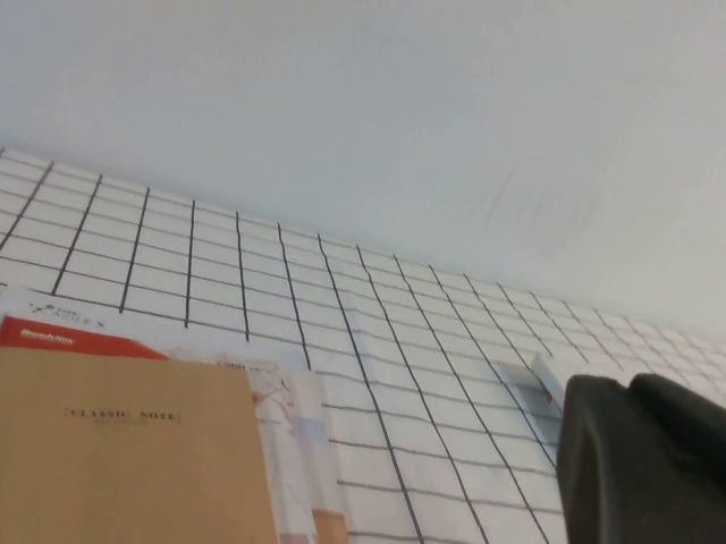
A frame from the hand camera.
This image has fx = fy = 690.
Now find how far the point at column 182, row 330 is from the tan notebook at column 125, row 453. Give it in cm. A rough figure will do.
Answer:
approximately 19 cm
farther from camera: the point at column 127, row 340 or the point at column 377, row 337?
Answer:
the point at column 377, row 337
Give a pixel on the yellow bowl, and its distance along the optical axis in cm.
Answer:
not in this picture
